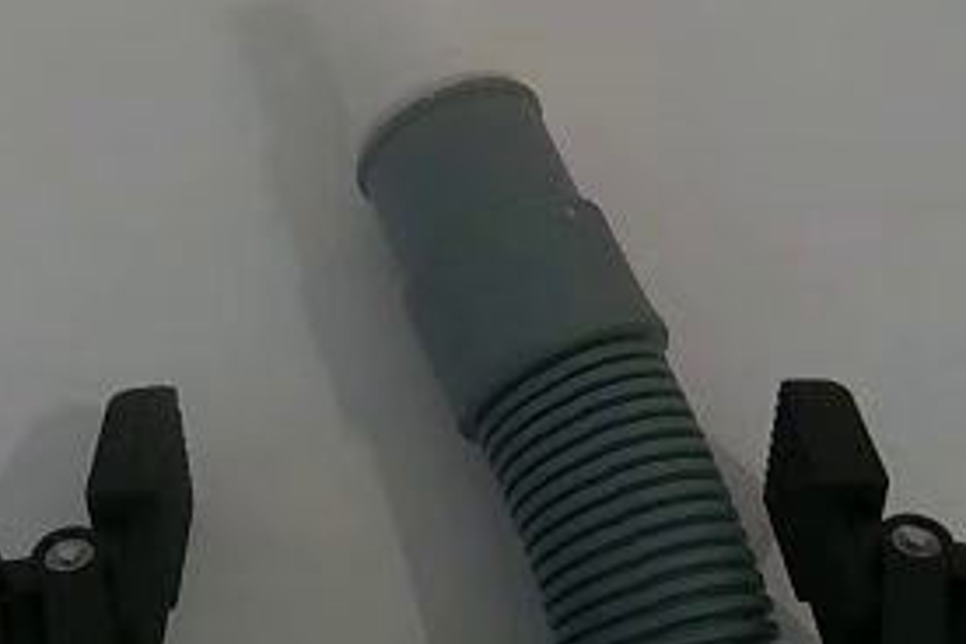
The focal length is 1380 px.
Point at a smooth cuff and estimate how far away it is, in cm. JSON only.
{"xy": [488, 176], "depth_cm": 15.7}
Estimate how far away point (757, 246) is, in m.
0.185
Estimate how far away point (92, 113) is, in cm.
18.6
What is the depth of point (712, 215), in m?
0.186
